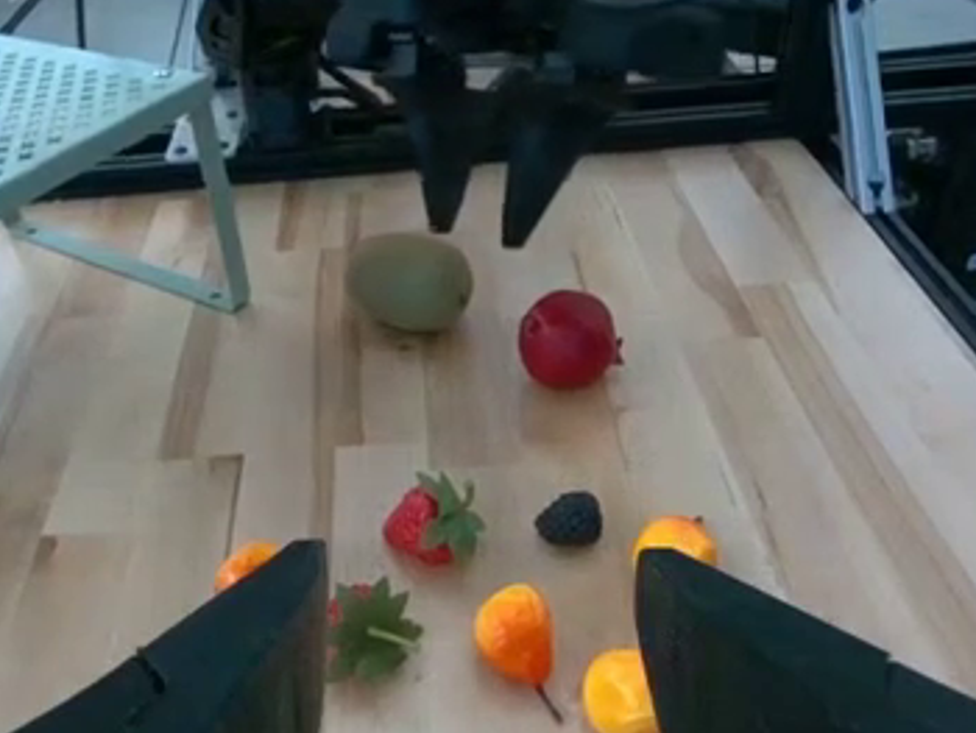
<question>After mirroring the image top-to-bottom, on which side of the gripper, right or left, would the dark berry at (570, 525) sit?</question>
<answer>right</answer>
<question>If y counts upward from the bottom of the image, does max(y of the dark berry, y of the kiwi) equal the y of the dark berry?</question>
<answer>no</answer>
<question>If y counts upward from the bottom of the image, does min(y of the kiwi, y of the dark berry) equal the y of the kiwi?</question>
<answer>no</answer>
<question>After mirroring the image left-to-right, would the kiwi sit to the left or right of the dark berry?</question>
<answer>right</answer>
